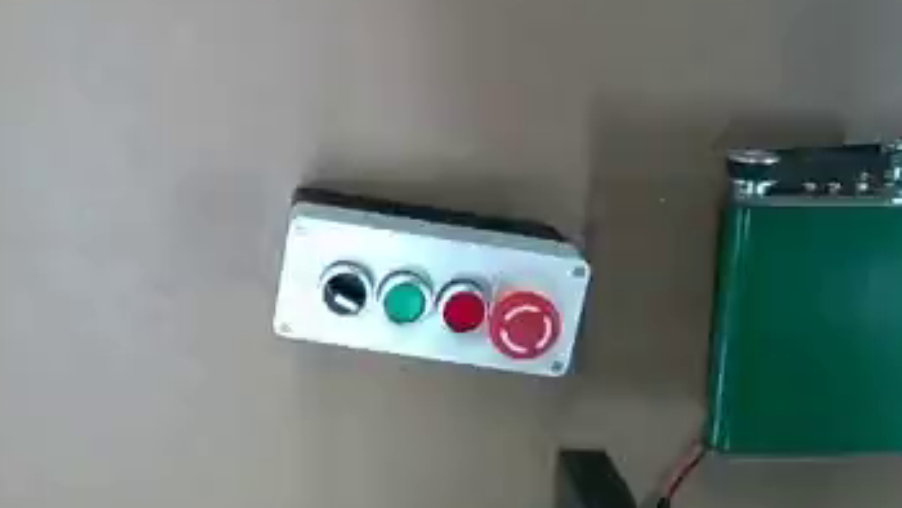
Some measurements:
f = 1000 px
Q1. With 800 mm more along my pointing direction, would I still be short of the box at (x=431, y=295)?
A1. no

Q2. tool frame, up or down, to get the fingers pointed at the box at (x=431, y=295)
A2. down

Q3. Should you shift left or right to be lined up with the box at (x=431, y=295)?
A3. right

